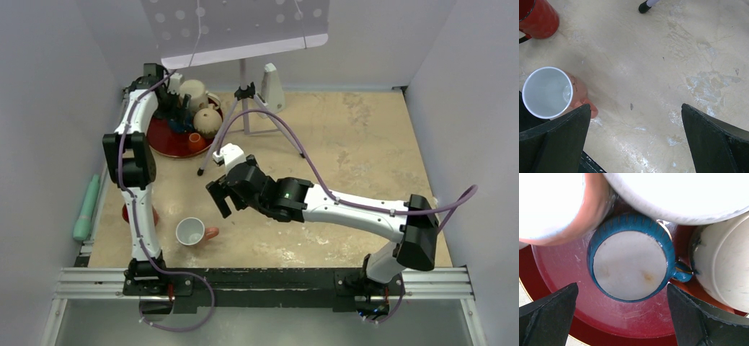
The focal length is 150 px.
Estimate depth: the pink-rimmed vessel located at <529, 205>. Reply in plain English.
About 87 mm from the camera.
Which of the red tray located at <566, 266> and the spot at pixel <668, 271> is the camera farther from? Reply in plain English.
The red tray located at <566, 266>, by depth.
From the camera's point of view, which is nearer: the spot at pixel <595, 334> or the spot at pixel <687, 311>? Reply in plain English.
Should be the spot at pixel <687, 311>.
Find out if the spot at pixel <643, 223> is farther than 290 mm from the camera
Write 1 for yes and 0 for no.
0
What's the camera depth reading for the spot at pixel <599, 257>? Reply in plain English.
The depth is 126 mm.
